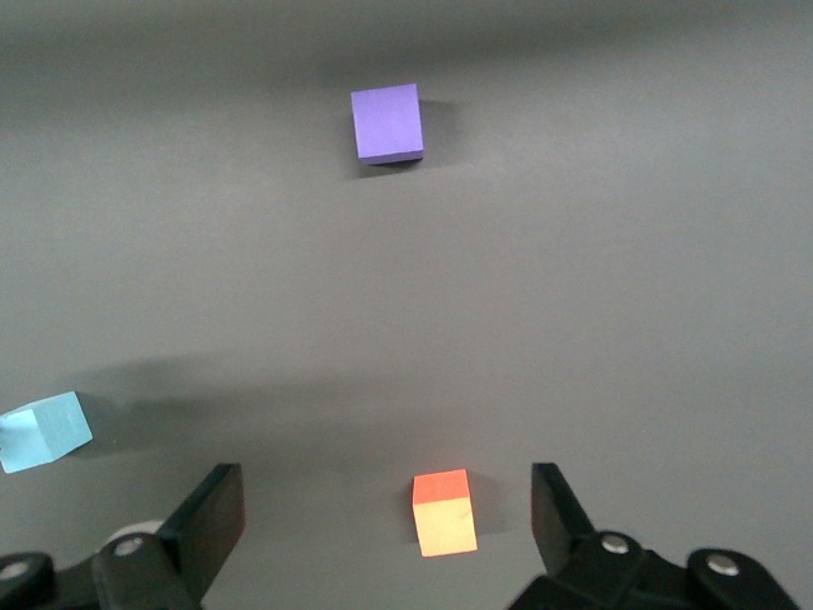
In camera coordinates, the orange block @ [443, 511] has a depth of 51.5 centimetres.
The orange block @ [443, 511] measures 6.4 centimetres across.
